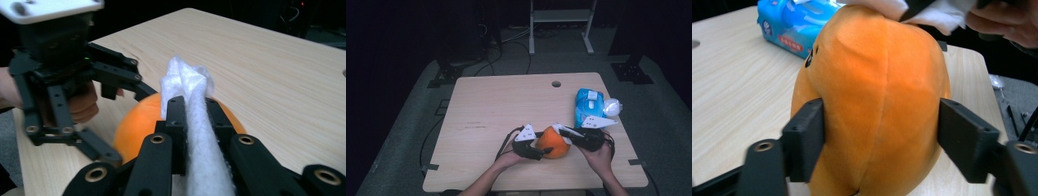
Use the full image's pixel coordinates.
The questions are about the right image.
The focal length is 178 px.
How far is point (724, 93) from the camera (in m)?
0.229
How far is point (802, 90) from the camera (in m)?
0.098
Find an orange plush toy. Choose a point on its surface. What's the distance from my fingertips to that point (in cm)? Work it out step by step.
Where the fingertips would meet: pixel (880, 109), depth ≈ 11.4 cm
Orange plush toy: pixel (871, 106), depth ≈ 7.5 cm
Forward = object depth - fingertip depth = 7.5 - 11.4 = -3.9 cm
Right of the fingertips ≈ -0.7 cm
Down from the fingertips ≈ -0.4 cm
Distance = √(forward² + right² + down²) = √((-3.9)² + (-0.7)² + (-0.4)²) = 4.0 cm
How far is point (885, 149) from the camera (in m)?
0.076
